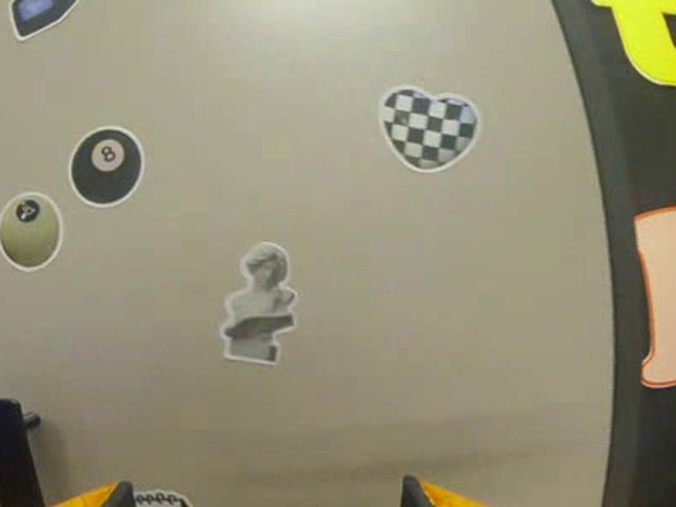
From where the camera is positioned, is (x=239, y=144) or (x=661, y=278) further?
(x=661, y=278)

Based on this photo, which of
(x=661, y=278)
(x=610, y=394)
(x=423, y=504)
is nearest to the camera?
(x=423, y=504)

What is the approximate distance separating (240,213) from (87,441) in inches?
6.79

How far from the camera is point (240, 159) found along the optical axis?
0.864 ft

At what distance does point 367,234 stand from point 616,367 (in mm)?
151

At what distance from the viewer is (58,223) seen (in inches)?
10.53

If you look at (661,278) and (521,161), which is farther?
(661,278)

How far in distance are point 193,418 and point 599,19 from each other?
0.911 metres

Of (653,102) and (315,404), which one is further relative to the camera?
(653,102)

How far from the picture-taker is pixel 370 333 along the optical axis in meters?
0.259

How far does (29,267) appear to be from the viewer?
0.877 feet

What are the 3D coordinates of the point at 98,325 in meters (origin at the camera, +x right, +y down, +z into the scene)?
(-0.128, 0.044, 0.266)

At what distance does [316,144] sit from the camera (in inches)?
10.28

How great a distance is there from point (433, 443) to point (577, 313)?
4.06 inches

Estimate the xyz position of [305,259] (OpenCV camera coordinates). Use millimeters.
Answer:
(-16, 3, 261)

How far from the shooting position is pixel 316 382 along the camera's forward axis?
261mm

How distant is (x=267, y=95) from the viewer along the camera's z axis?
26.3cm

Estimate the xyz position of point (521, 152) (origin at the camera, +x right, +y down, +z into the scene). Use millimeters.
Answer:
(92, -56, 253)

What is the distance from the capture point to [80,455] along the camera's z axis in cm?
26.6

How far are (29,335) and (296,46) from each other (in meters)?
0.235

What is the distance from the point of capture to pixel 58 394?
26.6 centimetres

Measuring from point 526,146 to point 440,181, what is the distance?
0.049m

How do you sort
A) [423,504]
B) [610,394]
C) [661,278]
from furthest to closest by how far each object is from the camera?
[661,278]
[610,394]
[423,504]
